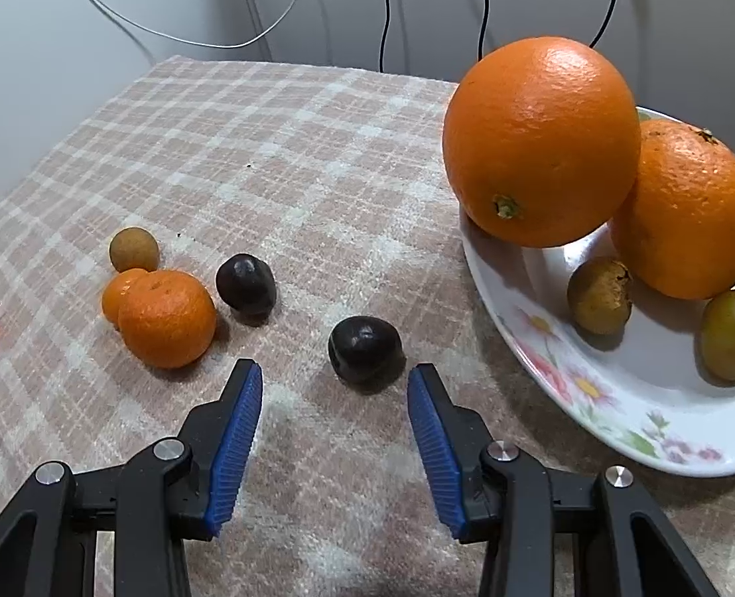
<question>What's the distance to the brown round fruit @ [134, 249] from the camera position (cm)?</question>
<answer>17.0cm.</answer>
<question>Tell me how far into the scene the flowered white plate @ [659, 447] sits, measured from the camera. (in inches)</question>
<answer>3.4in.</answer>
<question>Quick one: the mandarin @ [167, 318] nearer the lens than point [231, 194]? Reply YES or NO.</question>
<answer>YES.</answer>
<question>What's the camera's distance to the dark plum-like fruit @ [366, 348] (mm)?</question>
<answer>129mm.</answer>
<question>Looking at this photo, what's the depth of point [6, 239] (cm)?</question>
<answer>22.0cm.</answer>
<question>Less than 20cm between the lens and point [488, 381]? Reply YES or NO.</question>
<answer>YES.</answer>
